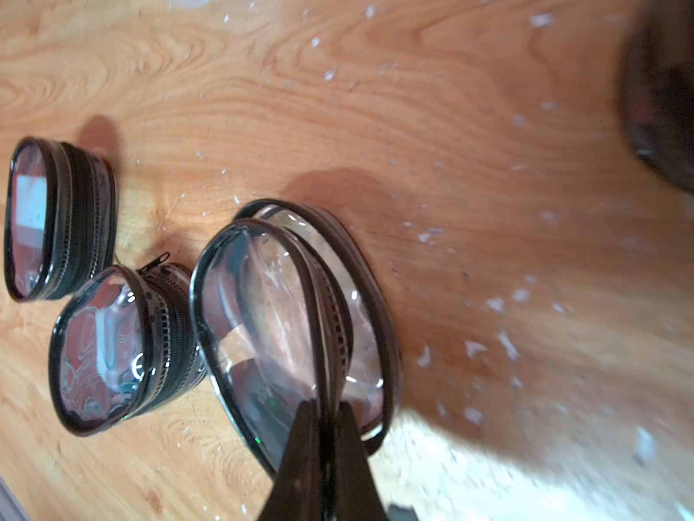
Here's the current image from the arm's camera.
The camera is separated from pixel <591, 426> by 95 mm.
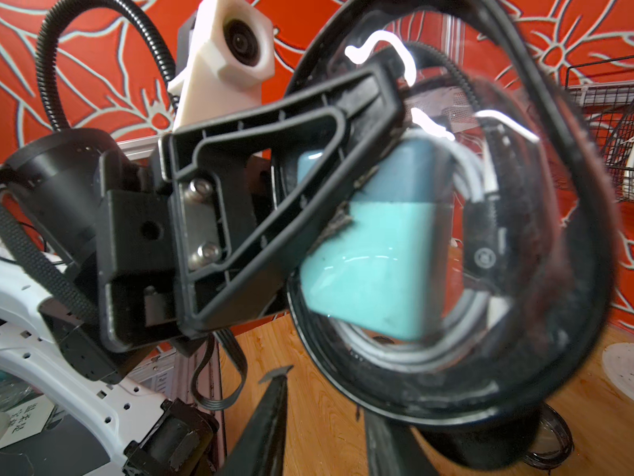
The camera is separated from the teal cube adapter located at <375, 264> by 68 mm.
